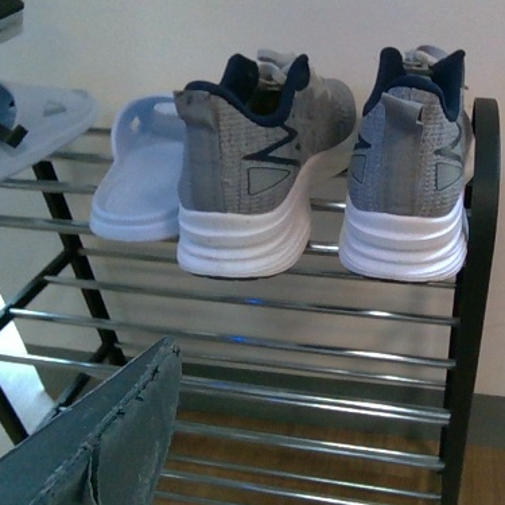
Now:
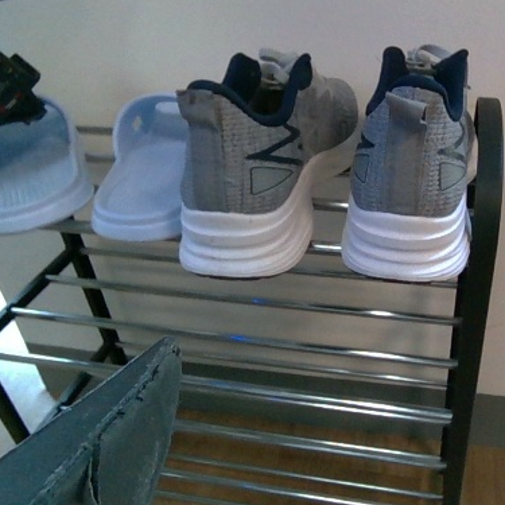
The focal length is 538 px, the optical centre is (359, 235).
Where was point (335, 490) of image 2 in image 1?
[334, 491]
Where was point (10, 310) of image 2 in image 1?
[8, 311]
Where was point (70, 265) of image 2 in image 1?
[69, 266]
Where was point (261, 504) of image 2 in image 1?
[260, 504]
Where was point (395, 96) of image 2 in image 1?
[391, 96]
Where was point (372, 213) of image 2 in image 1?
[369, 213]
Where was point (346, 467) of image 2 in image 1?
[345, 468]
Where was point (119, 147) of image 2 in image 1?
[117, 148]
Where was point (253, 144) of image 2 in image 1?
[251, 145]
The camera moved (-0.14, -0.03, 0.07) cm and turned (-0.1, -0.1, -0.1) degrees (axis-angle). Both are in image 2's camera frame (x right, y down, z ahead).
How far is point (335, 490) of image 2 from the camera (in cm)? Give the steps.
In image 1: (334, 491)
Lens distortion: small
Without the rotation = (334, 491) rotated by (0.1, 0.1, 0.1) degrees = (335, 490)
Shift in x = 335 - 335 = 0 px, too small to triangulate
Depth by eye ≈ 77.5 cm
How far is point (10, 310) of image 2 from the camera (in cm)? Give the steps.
In image 1: (8, 311)
Lens distortion: too large to triangulate
Depth by eye ≈ 61.9 cm
